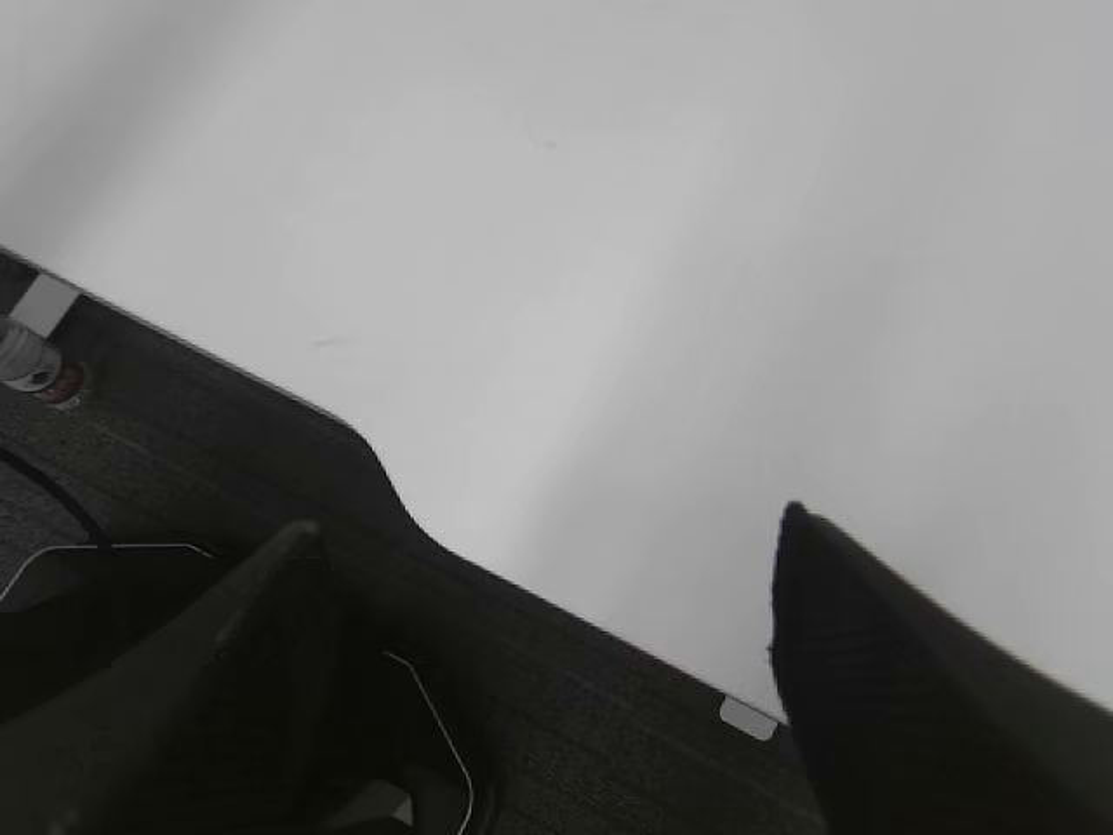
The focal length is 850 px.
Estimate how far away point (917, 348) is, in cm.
32.6
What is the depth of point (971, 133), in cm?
35.7
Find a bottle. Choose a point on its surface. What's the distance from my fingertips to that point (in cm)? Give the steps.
Where the fingertips would meet: pixel (552, 565), depth ≈ 12.1 cm
Bottle: pixel (37, 369), depth ≈ 101.7 cm
Forward = object depth − fingertip depth = 101.7 − 12.1 = 89.6 cm
Right of the fingertips ≈ -61.7 cm
Down from the fingertips ≈ -4.5 cm
Distance = √(forward² + right² + down²) = √(89.6² + (-61.7)² + (-4.5)²) = 108.9 cm
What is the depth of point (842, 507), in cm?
30.7
